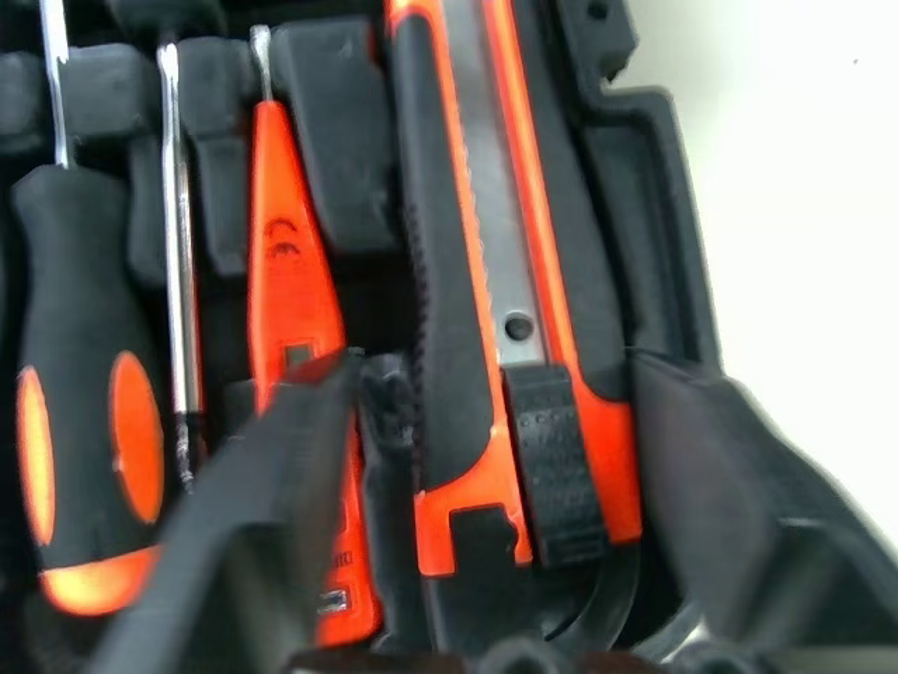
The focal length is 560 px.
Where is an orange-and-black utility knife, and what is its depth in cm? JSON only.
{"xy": [528, 485], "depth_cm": 9.1}
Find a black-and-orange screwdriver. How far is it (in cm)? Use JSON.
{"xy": [295, 305], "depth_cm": 10.4}
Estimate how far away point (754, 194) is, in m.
0.135
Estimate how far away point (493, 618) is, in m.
0.090
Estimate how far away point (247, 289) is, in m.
0.112
